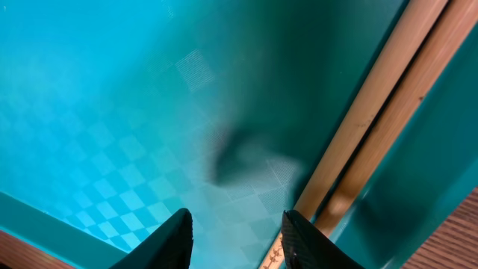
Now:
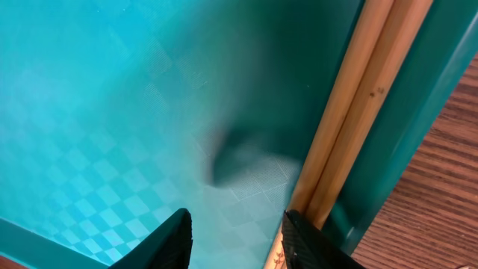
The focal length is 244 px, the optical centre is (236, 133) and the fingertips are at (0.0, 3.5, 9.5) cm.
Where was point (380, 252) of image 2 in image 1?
[435, 249]
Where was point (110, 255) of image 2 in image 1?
[126, 240]
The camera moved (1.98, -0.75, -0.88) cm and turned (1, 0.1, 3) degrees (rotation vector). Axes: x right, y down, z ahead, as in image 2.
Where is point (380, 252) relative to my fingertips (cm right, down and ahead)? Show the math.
In image 1: (435, 249)
Lens distortion: small
With the camera's turn undone = (435, 249) rotated by (-1, -0.1, -3) degrees = (442, 243)
Disparity in x = 442 − 380 = 62 px
Pixels from centre = 442 − 236 = 206 px
Depth = (focal length × move right − pixels from centre × move ahead) ÷ disparity = (244 × 1.98 − 206 × (-0.88)) ÷ 62 = (483.12 − (-181.28)) ÷ 62 = 664.4 ÷ 62 = 10.7 cm
Right of the camera = (x − centre x) × depth ÷ focal length = (380 − 236) × 10.7 ÷ 244 = 6.3 cm
Down from the camera = (y − centre y) × depth ÷ focal length = (252 − 133) × 10.7 ÷ 244 = 5.2 cm
Offset = (right, down, depth) − fingertips = (6.3, 5.2, 10.7) − (0.0, 3.5, 9.5) = (6.3, 1.7, 1.2) cm
Between the fingers? no
